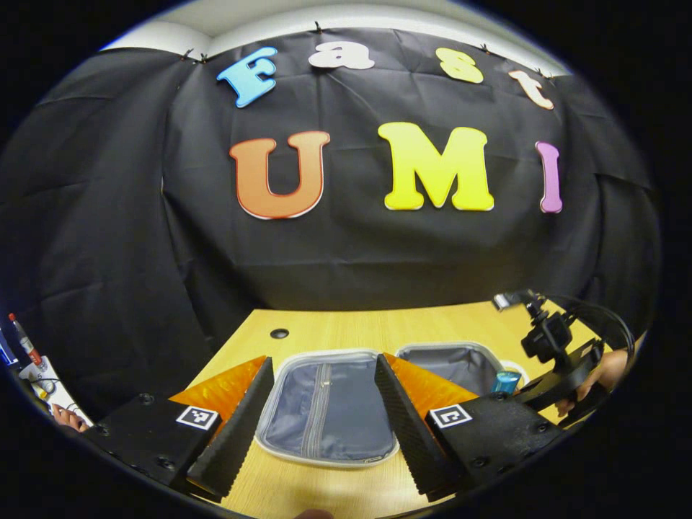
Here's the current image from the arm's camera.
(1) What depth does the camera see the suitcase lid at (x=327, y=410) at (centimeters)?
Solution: The depth is 28.1 centimeters.
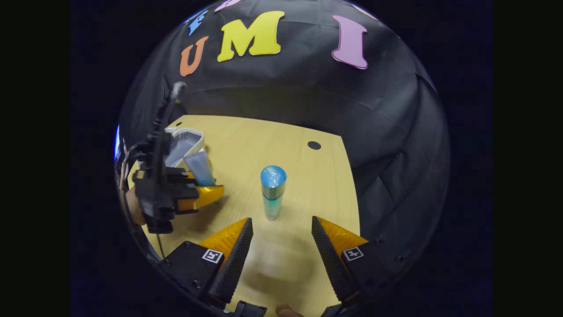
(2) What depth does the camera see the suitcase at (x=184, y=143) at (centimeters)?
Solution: The depth is 45.0 centimeters.
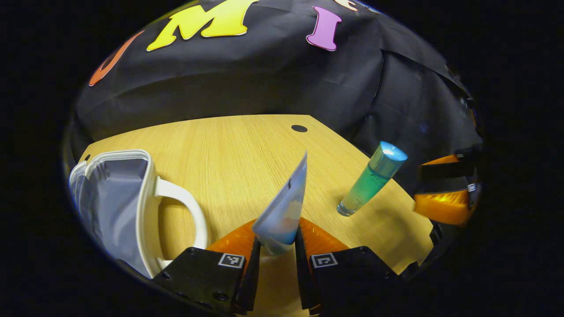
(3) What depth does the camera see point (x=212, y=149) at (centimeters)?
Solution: The depth is 27.2 centimeters.
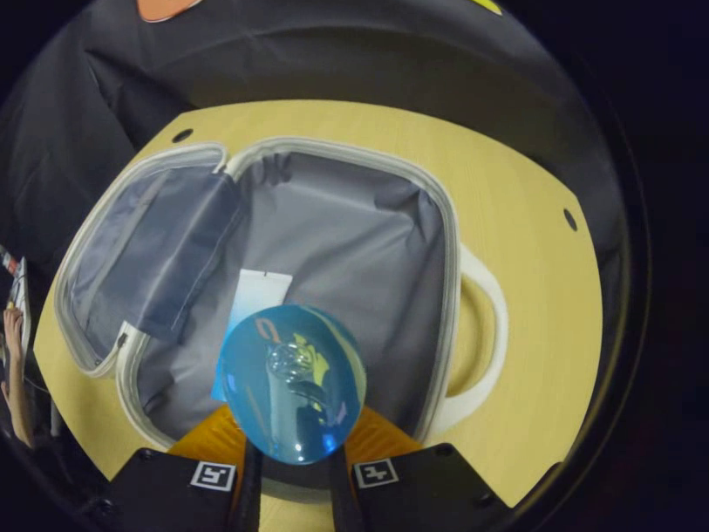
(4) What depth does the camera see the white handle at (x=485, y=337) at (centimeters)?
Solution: The depth is 28.5 centimeters.
